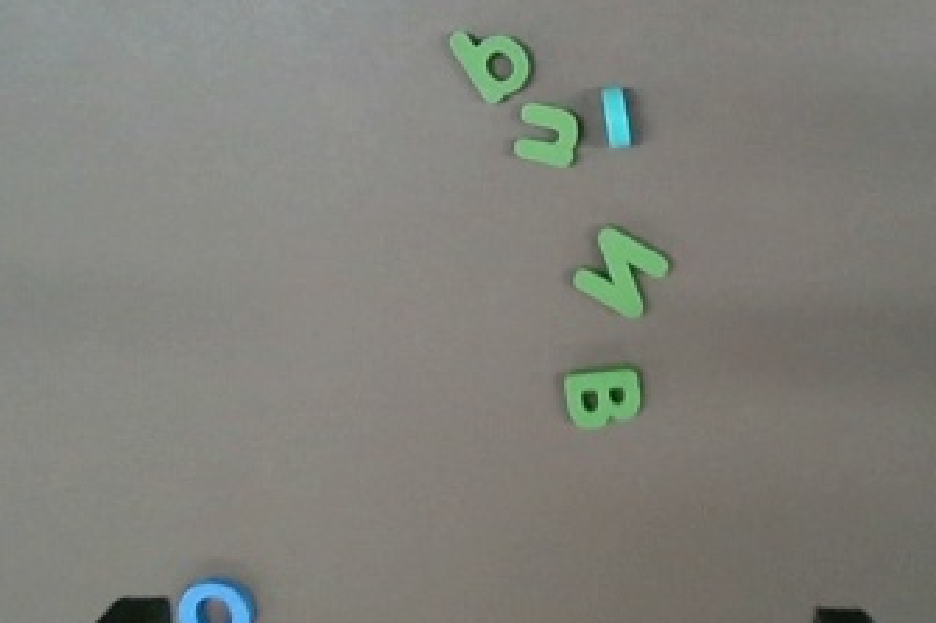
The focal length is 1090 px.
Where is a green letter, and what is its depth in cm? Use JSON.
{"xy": [624, 252], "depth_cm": 45.0}
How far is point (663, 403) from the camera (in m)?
0.468
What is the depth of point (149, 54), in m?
0.451
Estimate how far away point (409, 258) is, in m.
0.462
